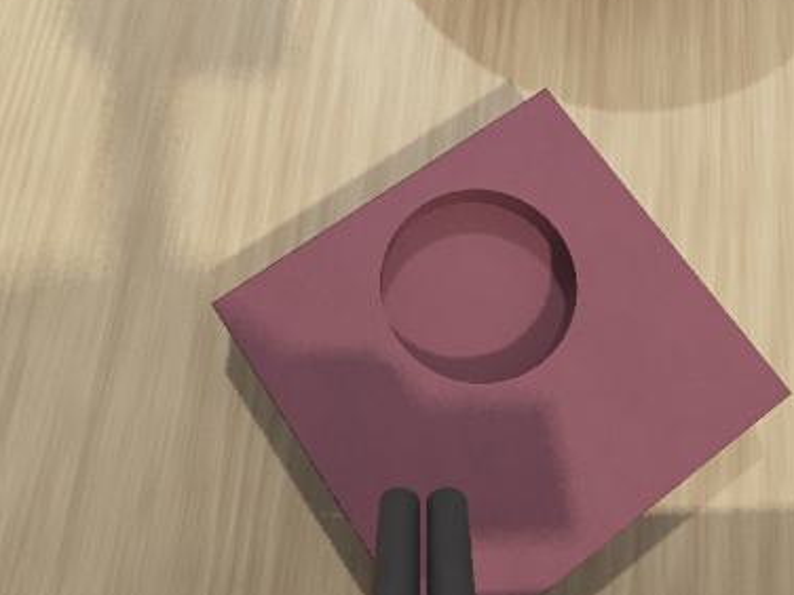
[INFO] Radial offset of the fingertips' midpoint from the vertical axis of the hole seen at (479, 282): 46 mm
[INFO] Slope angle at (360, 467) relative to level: 0 degrees
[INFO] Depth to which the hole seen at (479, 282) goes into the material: 9 mm
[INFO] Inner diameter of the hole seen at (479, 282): 41 mm
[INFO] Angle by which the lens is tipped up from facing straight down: 9 degrees
